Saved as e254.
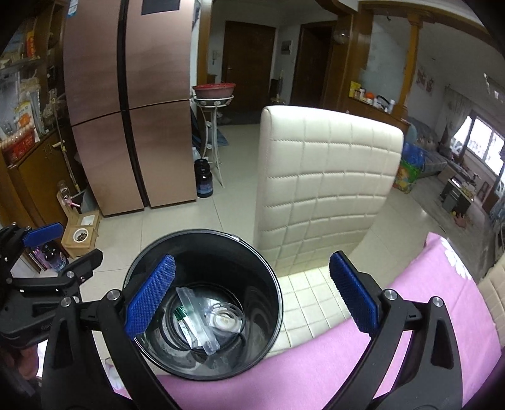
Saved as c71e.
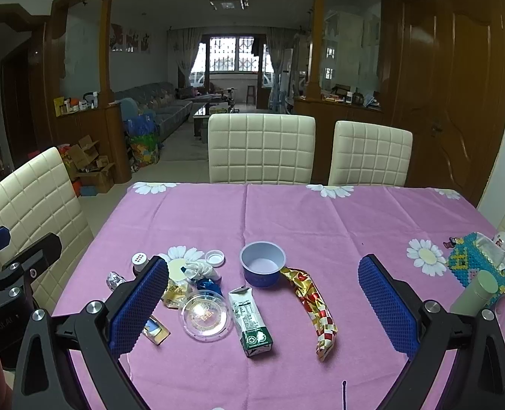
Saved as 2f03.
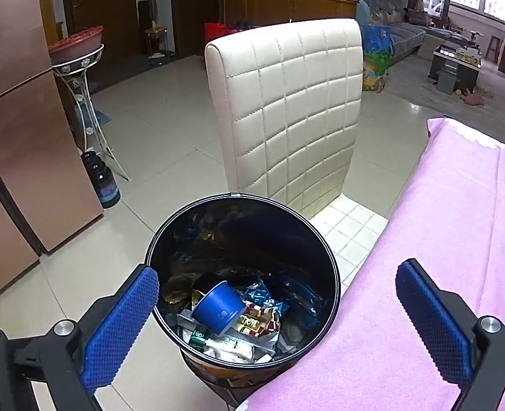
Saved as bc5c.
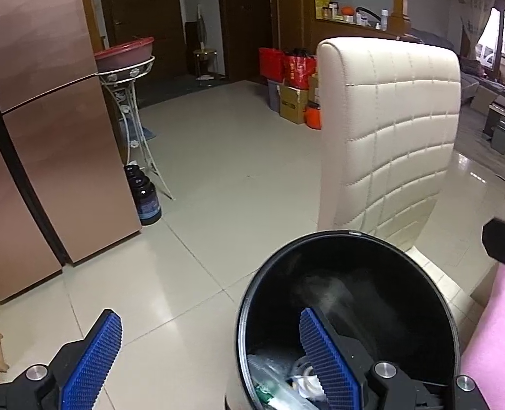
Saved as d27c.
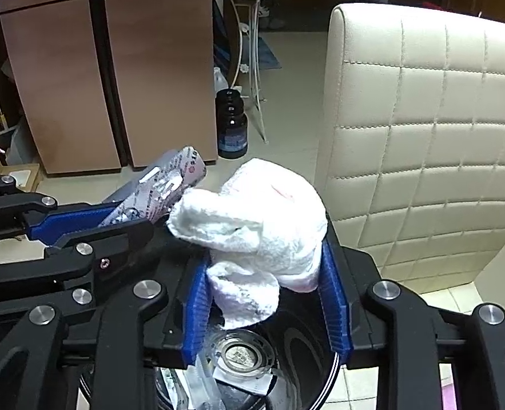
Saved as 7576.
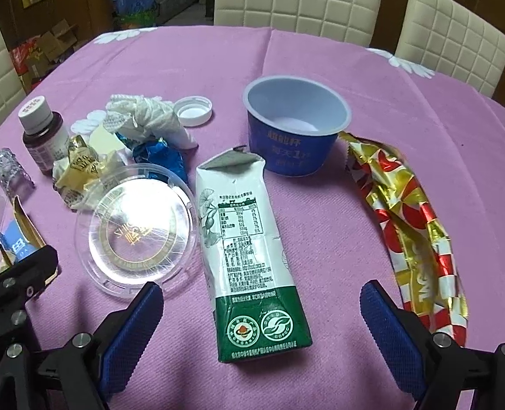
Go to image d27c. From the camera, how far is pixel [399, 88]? From the lens, pixel [399, 88] is about 32.6 centimeters away.
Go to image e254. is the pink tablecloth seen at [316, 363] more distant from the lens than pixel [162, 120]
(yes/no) no
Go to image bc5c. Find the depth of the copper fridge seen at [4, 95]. The copper fridge seen at [4, 95] is at a depth of 71.9 centimeters.
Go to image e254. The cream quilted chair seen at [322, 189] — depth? The cream quilted chair seen at [322, 189] sits 39.9 centimeters from the camera.
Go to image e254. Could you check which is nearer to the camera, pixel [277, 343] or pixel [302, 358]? Of pixel [302, 358] and pixel [277, 343], the one nearer the lens is pixel [302, 358].
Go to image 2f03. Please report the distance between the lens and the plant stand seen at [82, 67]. The distance from the camera to the plant stand seen at [82, 67] is 117.5 centimeters.
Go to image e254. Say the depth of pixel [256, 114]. Pixel [256, 114] lies at roughly 358.1 centimeters from the camera.
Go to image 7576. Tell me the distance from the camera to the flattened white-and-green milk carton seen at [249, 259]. The distance from the camera to the flattened white-and-green milk carton seen at [249, 259] is 11.7 centimeters.
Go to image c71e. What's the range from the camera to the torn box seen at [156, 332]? The camera's distance to the torn box seen at [156, 332] comes out to 32.7 centimeters.
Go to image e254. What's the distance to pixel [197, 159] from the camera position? Pixel [197, 159] has a depth from the camera of 162.5 centimeters.
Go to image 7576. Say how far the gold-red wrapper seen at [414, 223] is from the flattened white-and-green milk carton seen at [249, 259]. The distance of the gold-red wrapper seen at [414, 223] from the flattened white-and-green milk carton seen at [249, 259] is about 11.2 centimeters.
